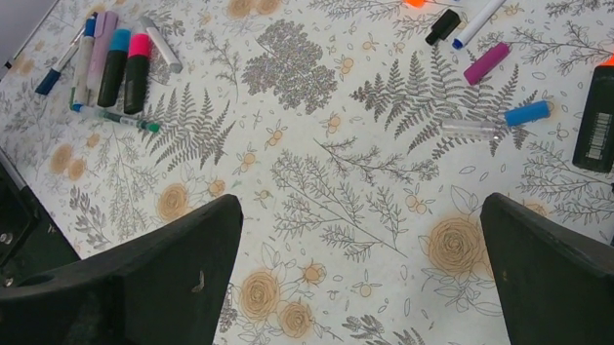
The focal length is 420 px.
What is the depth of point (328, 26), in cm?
42.7
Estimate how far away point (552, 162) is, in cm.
30.1
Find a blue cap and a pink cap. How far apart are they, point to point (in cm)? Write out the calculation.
Blue cap: pixel (530, 112), depth ≈ 31.0 cm
Pink cap: pixel (492, 57), depth ≈ 33.7 cm
Offset across the image ≈ 5.0 cm
Depth offset = 33.7 - 31.0 = 2.7 cm
Total distance = √(offset across the image² + depth offset²) = √(5.0² + 2.7²) = 5.7 cm
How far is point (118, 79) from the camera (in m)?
0.53
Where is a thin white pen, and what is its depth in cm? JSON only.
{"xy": [478, 21], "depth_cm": 35.4}
